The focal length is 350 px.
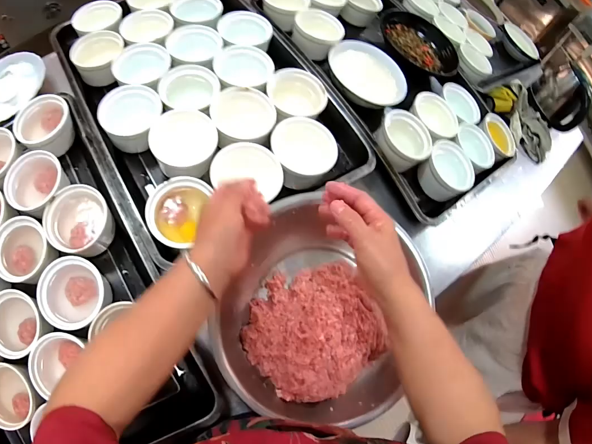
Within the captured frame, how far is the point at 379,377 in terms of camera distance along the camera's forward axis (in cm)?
48.0

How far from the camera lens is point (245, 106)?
0.507 m

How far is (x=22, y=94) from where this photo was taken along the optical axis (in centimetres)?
47.6

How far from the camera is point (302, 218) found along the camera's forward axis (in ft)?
1.674

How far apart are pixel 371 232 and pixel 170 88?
378 mm

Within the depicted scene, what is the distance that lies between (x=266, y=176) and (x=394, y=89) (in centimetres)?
36.1

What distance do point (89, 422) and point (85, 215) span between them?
35.1cm

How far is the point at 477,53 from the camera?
28.20 inches

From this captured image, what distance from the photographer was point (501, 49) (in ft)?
2.867

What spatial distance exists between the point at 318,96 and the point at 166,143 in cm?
26.0

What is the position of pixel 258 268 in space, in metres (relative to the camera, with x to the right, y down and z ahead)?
(-0.054, 0.067, 0.498)

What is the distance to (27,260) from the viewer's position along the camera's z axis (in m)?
0.380

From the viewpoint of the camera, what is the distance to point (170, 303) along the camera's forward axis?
28.3 cm

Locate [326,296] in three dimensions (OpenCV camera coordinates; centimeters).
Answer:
(4.3, 10.0, 46.7)

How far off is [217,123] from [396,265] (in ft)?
1.051

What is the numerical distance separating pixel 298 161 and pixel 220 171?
0.375 feet

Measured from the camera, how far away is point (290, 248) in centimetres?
51.6

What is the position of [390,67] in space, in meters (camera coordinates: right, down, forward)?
(0.207, -0.315, 0.649)
